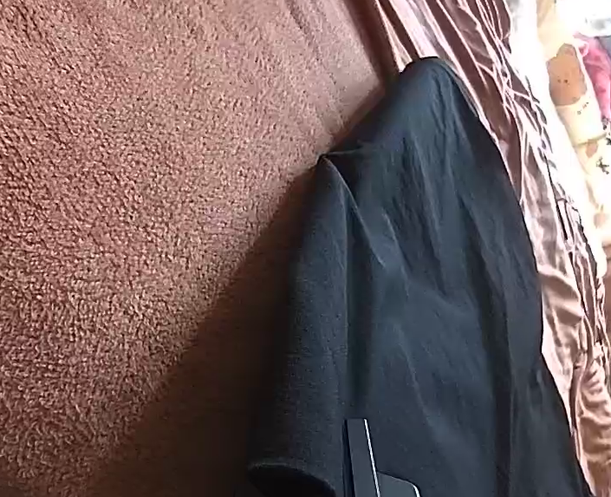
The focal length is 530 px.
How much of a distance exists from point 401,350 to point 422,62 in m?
0.185

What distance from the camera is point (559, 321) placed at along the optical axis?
70.0 centimetres

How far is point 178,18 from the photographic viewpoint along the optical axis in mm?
152

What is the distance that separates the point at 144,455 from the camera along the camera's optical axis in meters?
0.101

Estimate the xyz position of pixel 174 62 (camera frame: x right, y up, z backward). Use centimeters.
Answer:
(-3.8, 5.4, -14.4)

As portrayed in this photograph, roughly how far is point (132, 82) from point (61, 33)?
0.077 ft

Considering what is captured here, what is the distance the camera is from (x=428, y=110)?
26.3 centimetres

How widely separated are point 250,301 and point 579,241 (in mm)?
1018

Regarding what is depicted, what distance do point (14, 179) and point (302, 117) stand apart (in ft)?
0.440

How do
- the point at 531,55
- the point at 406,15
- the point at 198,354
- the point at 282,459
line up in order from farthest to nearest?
the point at 531,55 > the point at 406,15 > the point at 198,354 > the point at 282,459

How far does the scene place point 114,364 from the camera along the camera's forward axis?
0.101 metres

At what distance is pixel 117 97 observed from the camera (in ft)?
0.394

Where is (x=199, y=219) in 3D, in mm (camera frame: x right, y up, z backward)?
(-27, 8, -137)

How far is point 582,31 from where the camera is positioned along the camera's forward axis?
4.994 ft

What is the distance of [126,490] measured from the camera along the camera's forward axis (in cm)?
9.5

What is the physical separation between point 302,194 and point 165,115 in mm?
66

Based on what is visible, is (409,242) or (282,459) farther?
(409,242)

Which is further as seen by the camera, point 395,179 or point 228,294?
point 395,179

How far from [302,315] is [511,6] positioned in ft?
3.318

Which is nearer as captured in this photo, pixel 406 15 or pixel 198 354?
pixel 198 354

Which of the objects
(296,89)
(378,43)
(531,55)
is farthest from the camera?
(531,55)

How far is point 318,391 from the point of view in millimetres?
112

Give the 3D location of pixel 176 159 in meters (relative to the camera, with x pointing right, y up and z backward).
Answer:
(-0.033, 0.023, -0.134)
